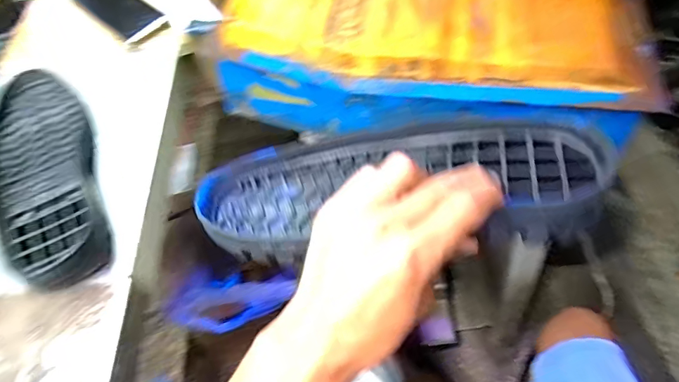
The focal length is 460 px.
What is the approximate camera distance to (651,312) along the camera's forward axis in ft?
3.414

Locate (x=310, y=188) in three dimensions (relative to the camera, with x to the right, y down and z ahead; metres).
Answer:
(-0.023, -0.002, 0.374)

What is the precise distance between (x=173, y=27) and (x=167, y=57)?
0.164 feet

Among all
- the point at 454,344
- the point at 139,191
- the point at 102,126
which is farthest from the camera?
the point at 454,344

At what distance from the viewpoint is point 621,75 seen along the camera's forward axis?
388mm

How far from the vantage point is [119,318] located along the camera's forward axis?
414mm

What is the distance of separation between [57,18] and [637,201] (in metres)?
1.342

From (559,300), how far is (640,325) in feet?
0.603

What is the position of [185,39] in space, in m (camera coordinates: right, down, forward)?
(-0.207, -0.205, 0.633)

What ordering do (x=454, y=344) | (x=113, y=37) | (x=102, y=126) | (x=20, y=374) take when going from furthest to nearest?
(x=454, y=344), (x=113, y=37), (x=102, y=126), (x=20, y=374)

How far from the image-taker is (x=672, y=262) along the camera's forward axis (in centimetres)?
107.9

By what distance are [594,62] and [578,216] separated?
17.8 centimetres

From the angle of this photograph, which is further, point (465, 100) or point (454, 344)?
point (454, 344)

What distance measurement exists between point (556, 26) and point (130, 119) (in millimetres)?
478

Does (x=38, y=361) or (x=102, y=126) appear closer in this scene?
(x=38, y=361)

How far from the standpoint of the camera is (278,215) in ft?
1.190

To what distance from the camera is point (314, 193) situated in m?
0.368

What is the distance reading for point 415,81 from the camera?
423 millimetres

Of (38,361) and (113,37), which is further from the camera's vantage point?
(113,37)

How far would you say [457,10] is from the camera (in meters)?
0.433

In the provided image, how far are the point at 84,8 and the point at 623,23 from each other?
677 mm

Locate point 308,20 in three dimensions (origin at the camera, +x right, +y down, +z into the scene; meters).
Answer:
(-0.028, -0.158, 0.429)

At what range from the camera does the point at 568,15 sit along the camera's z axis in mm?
410
